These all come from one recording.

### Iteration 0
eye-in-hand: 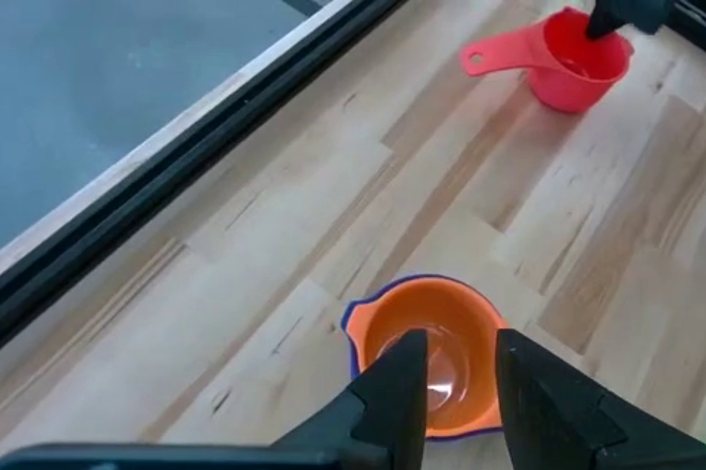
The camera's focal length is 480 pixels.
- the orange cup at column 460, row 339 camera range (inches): 10.5

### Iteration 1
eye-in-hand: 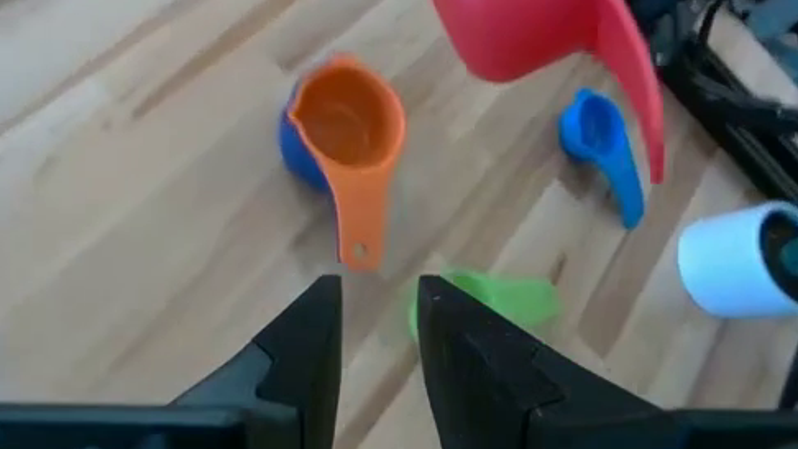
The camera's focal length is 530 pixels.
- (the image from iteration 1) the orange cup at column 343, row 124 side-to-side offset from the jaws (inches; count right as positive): -0.3

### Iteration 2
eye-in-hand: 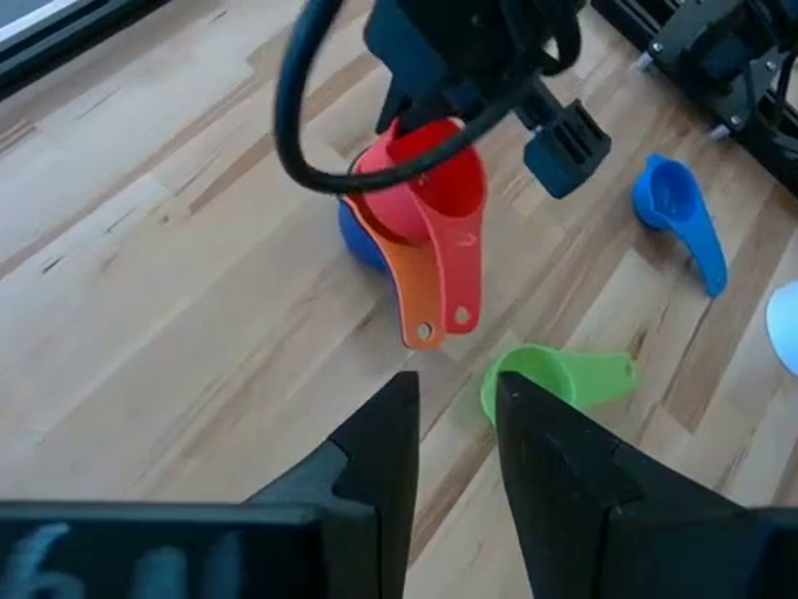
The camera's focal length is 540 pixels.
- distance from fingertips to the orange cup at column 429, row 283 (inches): 9.4

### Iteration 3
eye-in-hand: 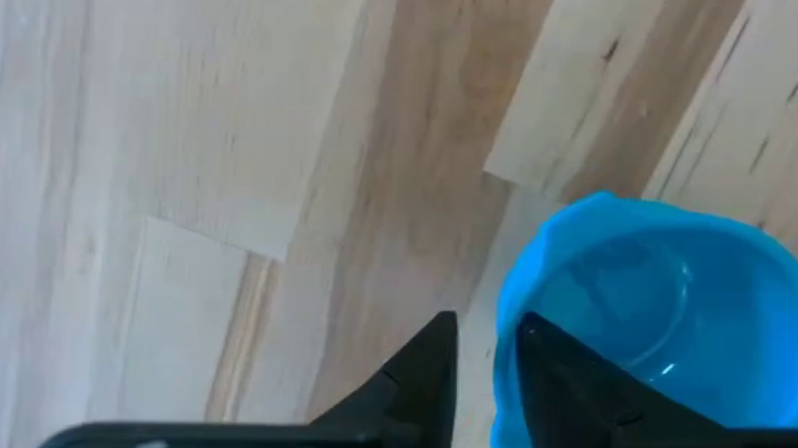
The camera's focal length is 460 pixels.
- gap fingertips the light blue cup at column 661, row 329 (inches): 2.4

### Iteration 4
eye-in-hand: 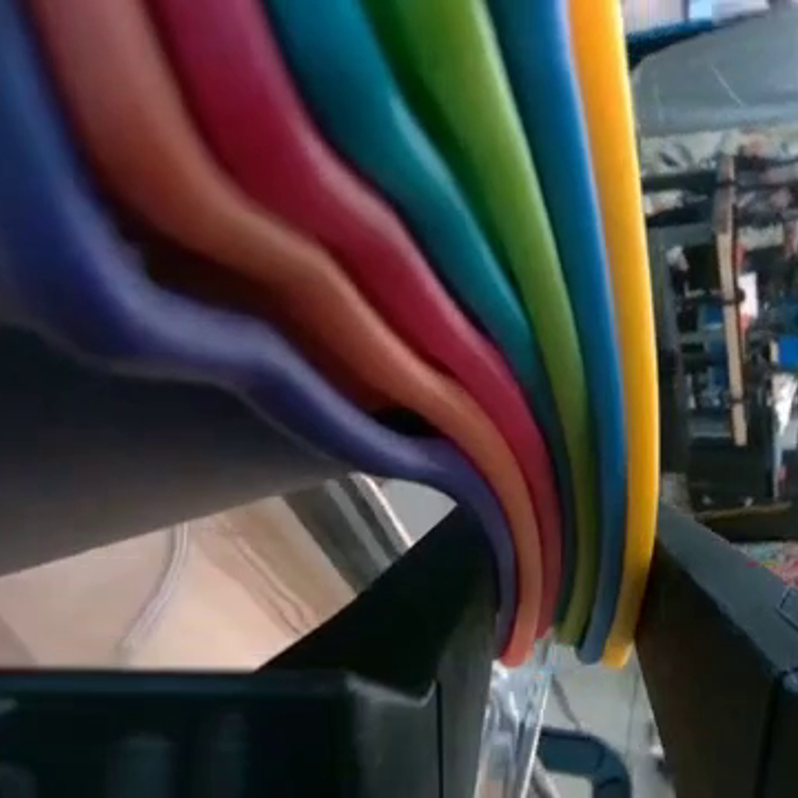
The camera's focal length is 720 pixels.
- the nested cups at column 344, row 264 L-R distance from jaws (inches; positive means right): -0.9
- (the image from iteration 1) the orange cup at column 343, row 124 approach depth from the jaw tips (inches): 12.1
